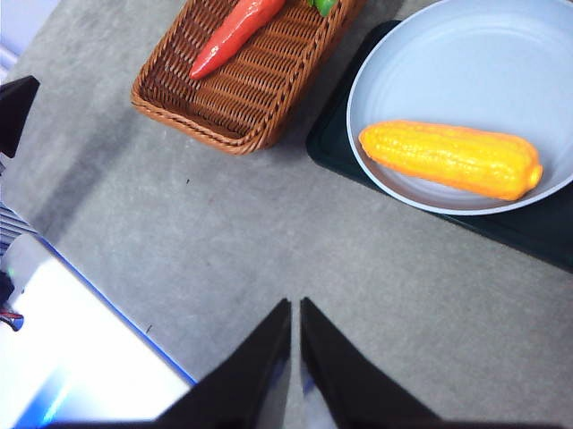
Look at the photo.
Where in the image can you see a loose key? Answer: no loose key visible
Where in the image do you see the orange-yellow corn, and how far from the camera (in inches)? Answer: x=450, y=158, 11.4 inches
Compute the norm of the vector from the point at x=558, y=338 to the point at x=392, y=341. Answer: 4.3 inches
How far is the light-blue plate @ x=466, y=63 from me, looking through this camera? Answer: 13.9 inches
Let me know the depth of the point at x=184, y=58. Answer: 17.9 inches
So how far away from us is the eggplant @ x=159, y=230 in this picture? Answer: not in view
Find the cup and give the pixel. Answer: no cup visible
